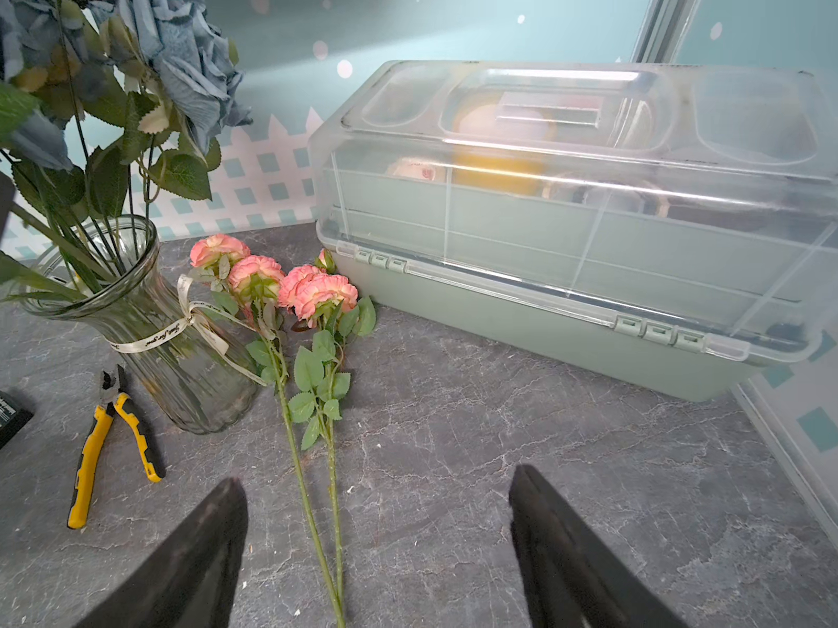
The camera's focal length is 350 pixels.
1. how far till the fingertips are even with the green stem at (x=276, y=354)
The fingertips would come level with the green stem at (x=276, y=354) after a forward move of 29.0 centimetres.
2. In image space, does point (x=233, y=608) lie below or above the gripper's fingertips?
In the picture, point (x=233, y=608) is below the gripper's fingertips.
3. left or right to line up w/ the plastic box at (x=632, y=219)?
With the gripper as reference, the plastic box at (x=632, y=219) sits to the right.
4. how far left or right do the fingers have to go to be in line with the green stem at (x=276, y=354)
With respect to the gripper tips, the lateral displacement of the green stem at (x=276, y=354) is 11.7 centimetres to the left.
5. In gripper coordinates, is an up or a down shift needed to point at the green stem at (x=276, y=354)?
For pointing at the green stem at (x=276, y=354), the required vertical shift in the gripper's own frame is down.
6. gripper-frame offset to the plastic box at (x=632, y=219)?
In the end effector's own frame, reaching the plastic box at (x=632, y=219) takes a move of 18.5 centimetres to the right, 2.6 centimetres up and 18.9 centimetres forward.
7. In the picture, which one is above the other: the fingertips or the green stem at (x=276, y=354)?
In the picture, the green stem at (x=276, y=354) is above the fingertips.
